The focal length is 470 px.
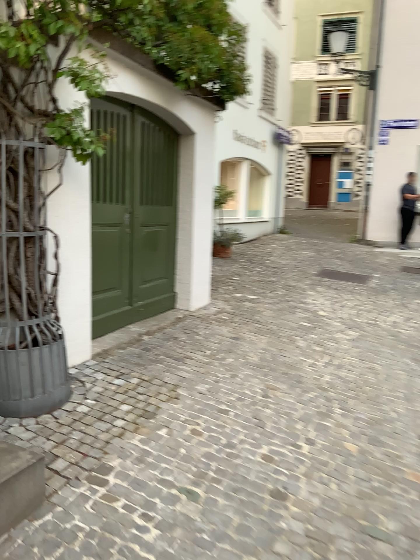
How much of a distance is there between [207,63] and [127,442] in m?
2.98

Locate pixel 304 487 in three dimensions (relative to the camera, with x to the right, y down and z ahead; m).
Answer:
(0.45, 1.00, 2.23)

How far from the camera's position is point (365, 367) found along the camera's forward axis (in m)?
3.87

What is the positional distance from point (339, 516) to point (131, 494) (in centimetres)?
93

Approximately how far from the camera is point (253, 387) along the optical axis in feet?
10.6

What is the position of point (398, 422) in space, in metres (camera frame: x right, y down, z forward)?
(1.20, 0.92, 3.00)

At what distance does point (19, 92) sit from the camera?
2574 mm

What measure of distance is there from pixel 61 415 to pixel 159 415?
1.81ft

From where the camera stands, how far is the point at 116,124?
12.3 feet

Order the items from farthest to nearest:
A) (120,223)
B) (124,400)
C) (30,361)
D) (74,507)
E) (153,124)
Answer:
1. (153,124)
2. (120,223)
3. (124,400)
4. (30,361)
5. (74,507)

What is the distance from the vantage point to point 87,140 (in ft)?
8.67

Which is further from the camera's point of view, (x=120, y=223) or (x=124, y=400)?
(x=120, y=223)

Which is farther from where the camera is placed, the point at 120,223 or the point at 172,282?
the point at 172,282

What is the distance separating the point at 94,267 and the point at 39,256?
3.23 feet

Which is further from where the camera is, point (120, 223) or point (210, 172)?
point (210, 172)

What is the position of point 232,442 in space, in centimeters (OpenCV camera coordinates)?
(11, 89, 254)

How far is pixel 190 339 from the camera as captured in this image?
4082 millimetres

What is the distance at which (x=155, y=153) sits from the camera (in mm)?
4316

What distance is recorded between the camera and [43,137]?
2.70m

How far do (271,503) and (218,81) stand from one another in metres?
3.61

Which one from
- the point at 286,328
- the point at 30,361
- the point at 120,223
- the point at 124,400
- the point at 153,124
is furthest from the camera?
the point at 286,328

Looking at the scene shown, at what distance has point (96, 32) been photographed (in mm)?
3117

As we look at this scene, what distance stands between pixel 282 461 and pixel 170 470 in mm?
588
